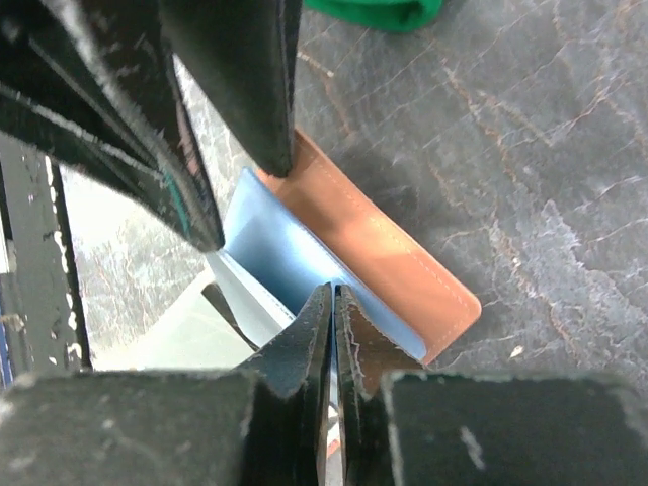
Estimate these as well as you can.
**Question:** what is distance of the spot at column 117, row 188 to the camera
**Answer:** ~13.6 cm.

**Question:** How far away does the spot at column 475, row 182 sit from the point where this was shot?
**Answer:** ~17.5 cm.

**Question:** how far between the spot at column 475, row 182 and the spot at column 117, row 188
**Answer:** ~13.1 cm.

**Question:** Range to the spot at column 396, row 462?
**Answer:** ~3.0 cm.

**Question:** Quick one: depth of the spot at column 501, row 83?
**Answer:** ~17.1 cm.

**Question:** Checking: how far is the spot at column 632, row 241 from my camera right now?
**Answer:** ~15.6 cm.

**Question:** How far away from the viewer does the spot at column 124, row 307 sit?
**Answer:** ~24.1 cm.

